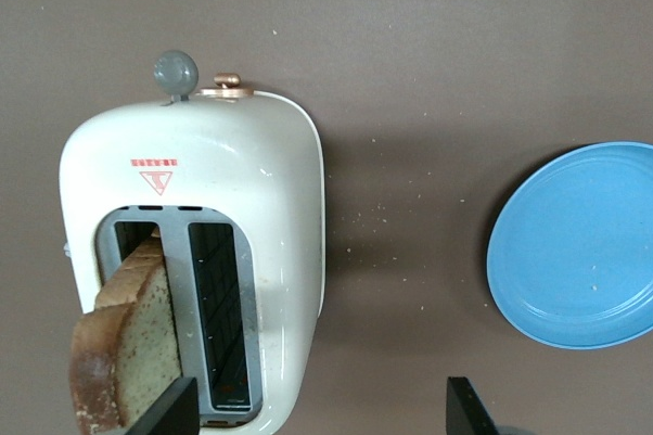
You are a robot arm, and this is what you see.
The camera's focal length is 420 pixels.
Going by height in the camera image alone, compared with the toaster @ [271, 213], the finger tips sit lower.
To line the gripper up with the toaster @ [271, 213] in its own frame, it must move 64 mm up.
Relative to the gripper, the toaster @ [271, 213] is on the left.
